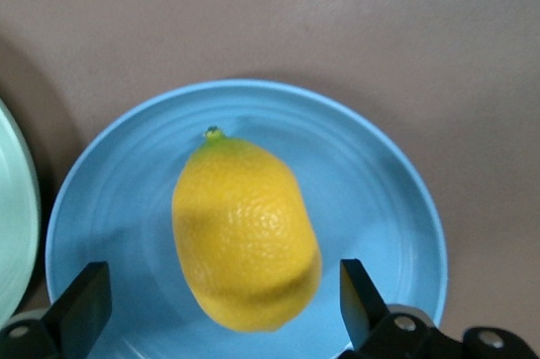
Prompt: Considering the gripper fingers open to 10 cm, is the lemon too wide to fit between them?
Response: no

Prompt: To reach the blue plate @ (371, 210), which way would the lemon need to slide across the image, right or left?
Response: right

